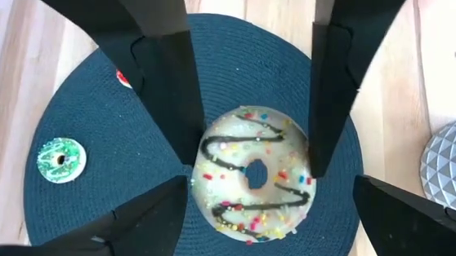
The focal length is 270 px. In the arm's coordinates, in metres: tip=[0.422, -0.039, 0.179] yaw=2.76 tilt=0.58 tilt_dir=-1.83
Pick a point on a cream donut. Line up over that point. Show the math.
Cream donut: pixel (254, 134)
Going straight down, the gripper lands at: (277, 189)
Offset right in the picture ≈ -0.008 m
Offset up in the picture ≈ 0.018 m
Picture right, in the arm's axes = (cos(yaw), sin(yaw)) = (cos(2.76), sin(2.76)) = (-0.928, 0.372)
Picture up, in the arm's axes = (-sin(yaw), cos(yaw)) = (-0.372, -0.928)
Move = offset right × picture right + offset up × picture up = -0.008 × (-0.928, 0.372) + 0.018 × (-0.372, -0.928) = (0.001, -0.020) m
New position = tip + move = (0.422, -0.039) + (0.001, -0.020) = (0.423, -0.059) m
Length of the move = √(0.001² + (-0.020)²) = 0.02002 m
Lined up to begin with (within 0.02 m)? 0.02002 ≥ 0.02, so no
